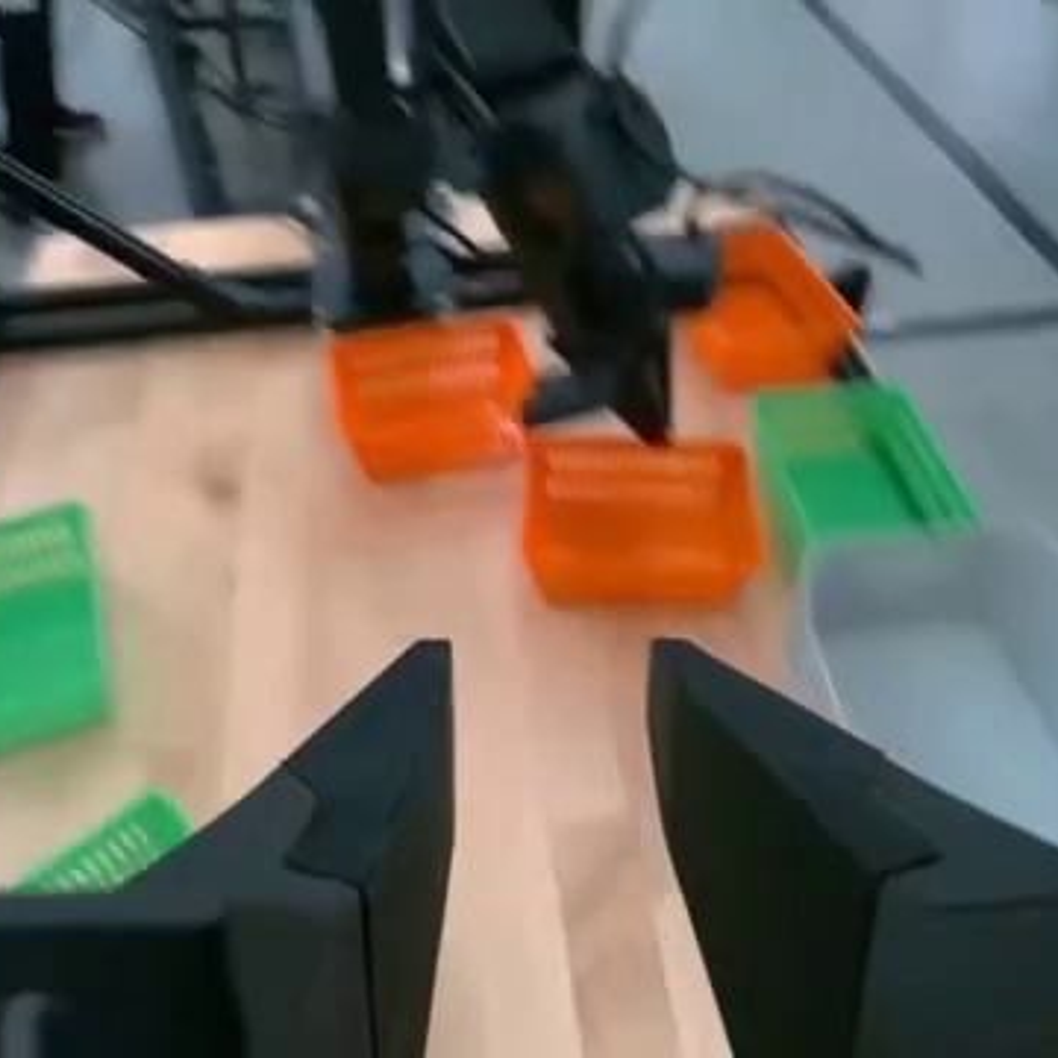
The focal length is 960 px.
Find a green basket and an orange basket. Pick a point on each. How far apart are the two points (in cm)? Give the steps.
Green basket: at (10, 659), depth ≈ 63.0 cm
Orange basket: at (642, 533), depth ≈ 66.4 cm
Gap in the image plane ≈ 43.4 cm
Depth gap = 66.4 − 63.0 = 3.4 cm
Distance = √(gap in the image plane² + depth gap²) = √(43.4² + 3.4²) = 43.5 cm
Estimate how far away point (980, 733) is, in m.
0.510
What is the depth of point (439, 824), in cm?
8.6
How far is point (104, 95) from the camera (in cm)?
279.0
